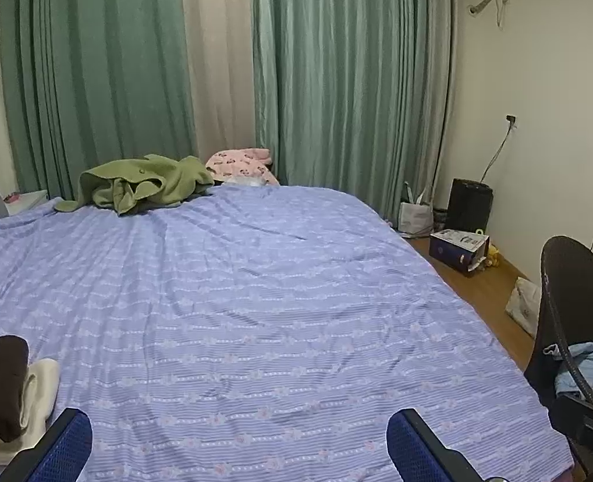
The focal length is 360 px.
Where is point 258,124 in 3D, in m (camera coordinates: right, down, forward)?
(-0.233, -0.789, 2.323)

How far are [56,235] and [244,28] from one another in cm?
174.3

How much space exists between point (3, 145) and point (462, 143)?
351.1 centimetres

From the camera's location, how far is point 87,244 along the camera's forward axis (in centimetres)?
110.1

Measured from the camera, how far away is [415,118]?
8.467 ft

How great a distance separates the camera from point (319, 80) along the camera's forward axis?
2.242 metres

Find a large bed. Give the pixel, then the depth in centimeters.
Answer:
[272,322], 78.9 centimeters

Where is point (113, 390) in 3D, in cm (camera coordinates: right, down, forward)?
(-33.8, 27.0, 55.8)

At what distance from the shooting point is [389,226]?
4.783 feet

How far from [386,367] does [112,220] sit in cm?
118.4

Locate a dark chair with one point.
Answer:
[574, 287]

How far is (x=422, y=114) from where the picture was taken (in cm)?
258.8

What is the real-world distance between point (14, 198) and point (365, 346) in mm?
2458

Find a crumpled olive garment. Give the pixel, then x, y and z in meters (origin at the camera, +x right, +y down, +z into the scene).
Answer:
[145,184], at (-0.619, -0.254, 1.396)

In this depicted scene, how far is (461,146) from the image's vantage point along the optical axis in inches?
106.74

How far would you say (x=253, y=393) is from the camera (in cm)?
59.5

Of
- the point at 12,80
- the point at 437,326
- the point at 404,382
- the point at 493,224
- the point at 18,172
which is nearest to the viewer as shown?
the point at 404,382

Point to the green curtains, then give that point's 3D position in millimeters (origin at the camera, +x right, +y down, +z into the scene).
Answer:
(104, 48), at (-1174, -1361, 1890)

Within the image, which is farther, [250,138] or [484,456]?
[250,138]

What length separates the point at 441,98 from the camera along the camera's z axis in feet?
8.204

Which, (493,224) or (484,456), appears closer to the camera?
(484,456)
